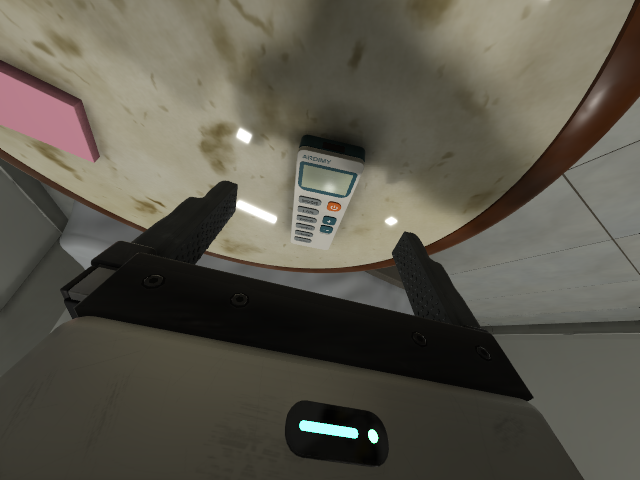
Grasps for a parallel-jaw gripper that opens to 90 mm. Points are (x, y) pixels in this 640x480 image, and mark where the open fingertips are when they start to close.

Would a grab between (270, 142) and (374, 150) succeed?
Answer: No

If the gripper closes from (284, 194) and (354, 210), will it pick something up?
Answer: Yes

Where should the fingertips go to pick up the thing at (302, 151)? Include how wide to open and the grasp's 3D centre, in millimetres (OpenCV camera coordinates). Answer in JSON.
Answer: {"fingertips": [[284, 196], [352, 211]], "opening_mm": 77, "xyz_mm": [-1, -40, 254]}

